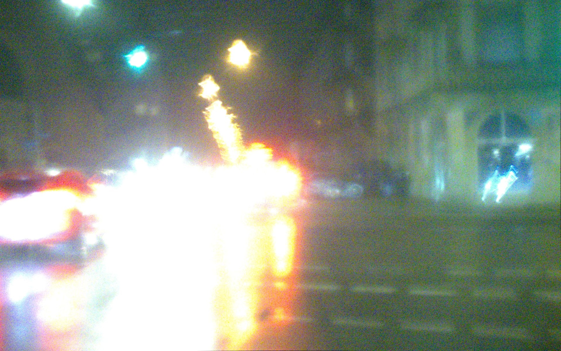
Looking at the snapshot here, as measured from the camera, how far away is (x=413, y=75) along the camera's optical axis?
5068 centimetres

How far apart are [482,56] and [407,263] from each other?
92.3 feet

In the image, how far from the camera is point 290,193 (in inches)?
1297

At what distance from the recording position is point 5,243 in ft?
53.2

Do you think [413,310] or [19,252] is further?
[19,252]

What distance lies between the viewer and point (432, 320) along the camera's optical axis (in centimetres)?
898

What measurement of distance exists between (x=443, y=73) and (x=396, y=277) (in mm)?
29926

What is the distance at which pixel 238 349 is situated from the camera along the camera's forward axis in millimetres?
7670

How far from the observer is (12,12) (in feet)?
261

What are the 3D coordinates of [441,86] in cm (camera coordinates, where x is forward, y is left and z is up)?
(4088, -665, 348)

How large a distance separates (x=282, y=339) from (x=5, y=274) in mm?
9347

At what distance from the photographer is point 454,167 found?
4119 cm

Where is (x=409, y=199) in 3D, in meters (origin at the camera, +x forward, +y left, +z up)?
(39.88, -5.20, -1.08)

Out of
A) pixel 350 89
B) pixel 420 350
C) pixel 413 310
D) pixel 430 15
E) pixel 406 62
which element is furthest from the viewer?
pixel 350 89

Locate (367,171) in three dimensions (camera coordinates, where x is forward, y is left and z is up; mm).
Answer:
(59084, -5254, 33)

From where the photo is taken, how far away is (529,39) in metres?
40.0

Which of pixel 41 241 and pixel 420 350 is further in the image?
pixel 41 241

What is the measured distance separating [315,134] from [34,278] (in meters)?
34.4

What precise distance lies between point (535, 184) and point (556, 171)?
95cm

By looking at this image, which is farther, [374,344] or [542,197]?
[542,197]

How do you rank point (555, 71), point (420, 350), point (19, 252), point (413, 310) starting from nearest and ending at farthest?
point (420, 350) → point (413, 310) → point (19, 252) → point (555, 71)

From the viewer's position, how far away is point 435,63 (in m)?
40.7

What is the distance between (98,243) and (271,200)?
54.8ft
